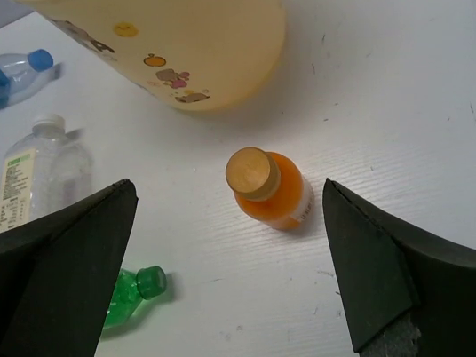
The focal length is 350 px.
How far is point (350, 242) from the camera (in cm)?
11.1
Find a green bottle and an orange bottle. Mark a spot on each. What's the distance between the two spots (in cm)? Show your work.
Green bottle: at (146, 285), depth ≈ 35.2 cm
Orange bottle: at (272, 190), depth ≈ 27.3 cm
Offset in the image plane ≈ 16.2 cm
Depth offset = 35.2 − 27.3 = 7.9 cm
Total distance = √(offset in the image plane² + depth offset²) = √(16.2² + 7.9²) = 18.0 cm
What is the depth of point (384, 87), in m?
0.376
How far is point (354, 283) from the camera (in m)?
0.108
